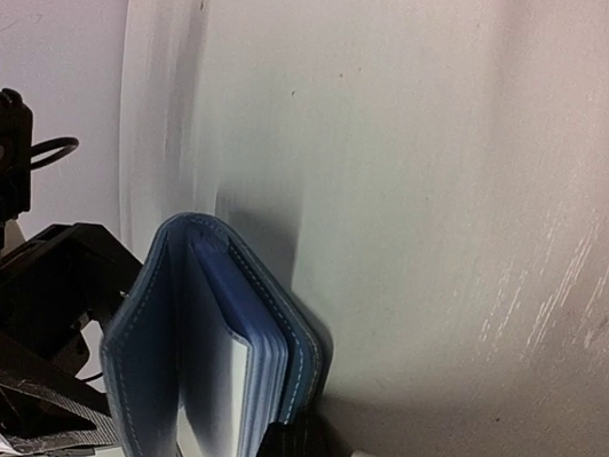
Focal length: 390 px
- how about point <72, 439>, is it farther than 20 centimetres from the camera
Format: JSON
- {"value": false}
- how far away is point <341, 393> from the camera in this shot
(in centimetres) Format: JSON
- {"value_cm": 8.3}
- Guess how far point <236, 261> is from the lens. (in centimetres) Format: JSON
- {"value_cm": 11.4}
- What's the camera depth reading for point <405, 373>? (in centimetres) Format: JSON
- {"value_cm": 6.6}
